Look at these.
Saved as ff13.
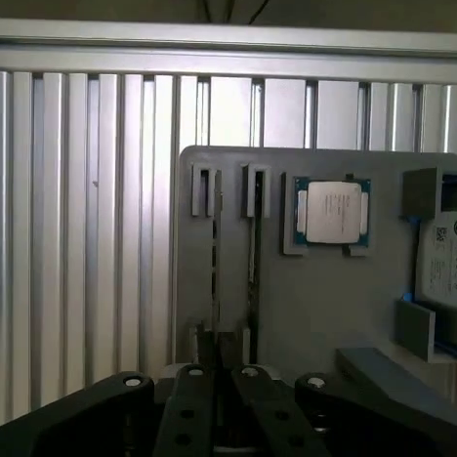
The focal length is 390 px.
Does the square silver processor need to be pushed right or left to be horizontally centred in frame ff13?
left
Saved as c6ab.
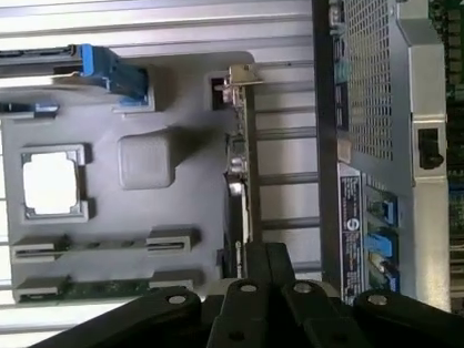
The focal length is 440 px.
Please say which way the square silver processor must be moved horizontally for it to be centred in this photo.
right
